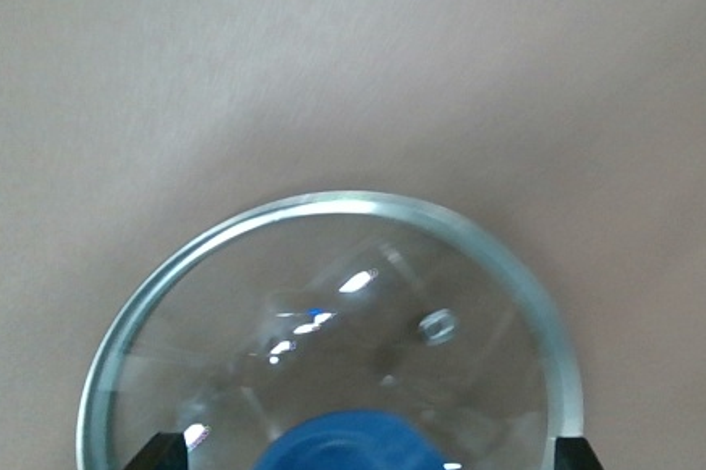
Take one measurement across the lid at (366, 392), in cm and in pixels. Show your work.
Actual size ≈ 16.8 cm
Opposite edges: (84, 392), (579, 392)
Size in pixels = 579 − 84 = 495 px
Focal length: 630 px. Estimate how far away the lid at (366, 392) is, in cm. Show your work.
Depth = focal length × actual size ÷ size in pixels = 630 × 16.8 ÷ 495 = 21.4 cm
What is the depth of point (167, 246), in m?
0.206
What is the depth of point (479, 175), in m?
0.220
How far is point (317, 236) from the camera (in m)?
0.208
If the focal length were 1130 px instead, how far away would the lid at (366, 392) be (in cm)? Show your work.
Depth = focal length × actual size ÷ size in pixels = 1130 × 16.8 ÷ 495 = 38.4 cm
